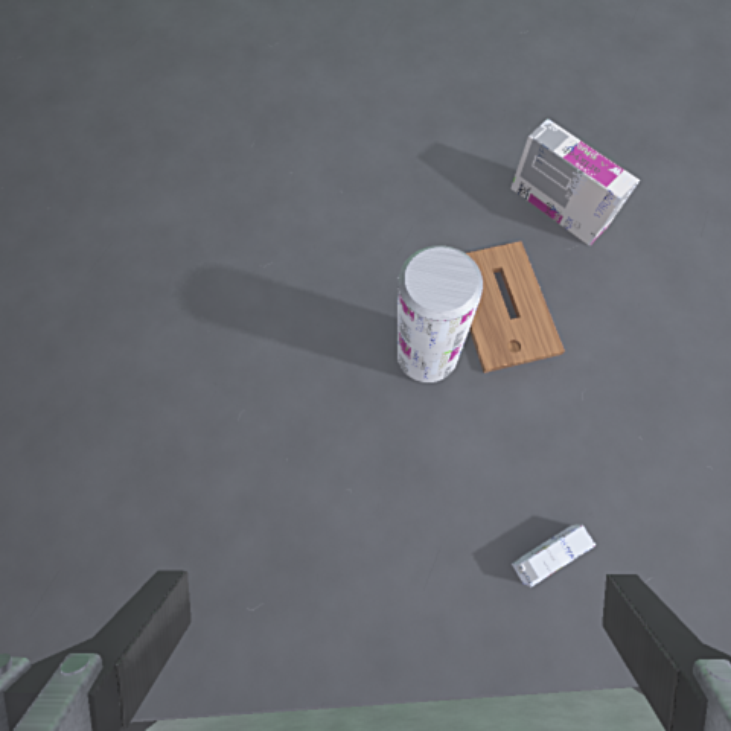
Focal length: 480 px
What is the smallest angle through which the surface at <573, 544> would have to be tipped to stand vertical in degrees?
89
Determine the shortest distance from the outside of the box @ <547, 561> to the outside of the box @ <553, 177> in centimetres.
25.9
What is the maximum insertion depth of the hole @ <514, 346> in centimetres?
0.5
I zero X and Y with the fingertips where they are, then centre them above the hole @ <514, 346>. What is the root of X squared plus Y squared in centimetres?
19.9
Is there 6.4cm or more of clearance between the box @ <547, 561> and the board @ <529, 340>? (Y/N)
Y
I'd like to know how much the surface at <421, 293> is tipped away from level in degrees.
1
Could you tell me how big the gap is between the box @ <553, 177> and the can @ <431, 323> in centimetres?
16.4
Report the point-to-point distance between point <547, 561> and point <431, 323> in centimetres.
19.4
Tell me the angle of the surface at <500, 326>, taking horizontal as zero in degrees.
0
